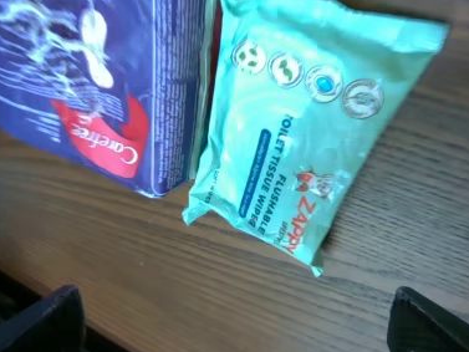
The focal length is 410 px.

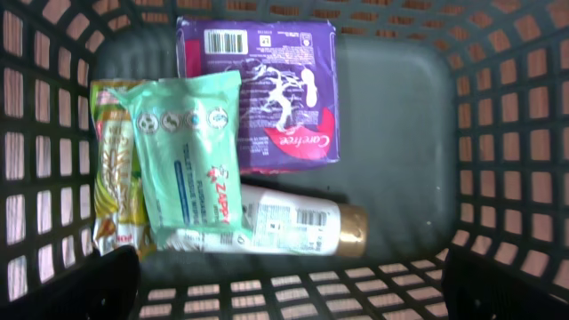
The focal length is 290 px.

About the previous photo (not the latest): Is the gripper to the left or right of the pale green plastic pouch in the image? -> Left
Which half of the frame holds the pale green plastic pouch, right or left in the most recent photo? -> Left
